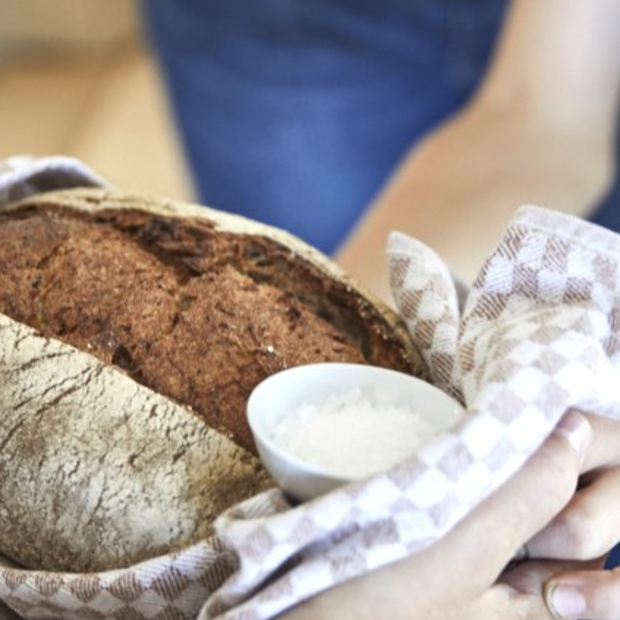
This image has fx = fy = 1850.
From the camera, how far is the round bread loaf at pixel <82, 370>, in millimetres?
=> ~748 millimetres.
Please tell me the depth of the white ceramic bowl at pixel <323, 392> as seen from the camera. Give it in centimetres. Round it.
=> ~71 centimetres.
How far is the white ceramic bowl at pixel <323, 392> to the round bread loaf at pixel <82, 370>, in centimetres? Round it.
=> ~10 centimetres.
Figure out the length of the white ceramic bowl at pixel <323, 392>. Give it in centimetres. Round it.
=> ~8 centimetres.
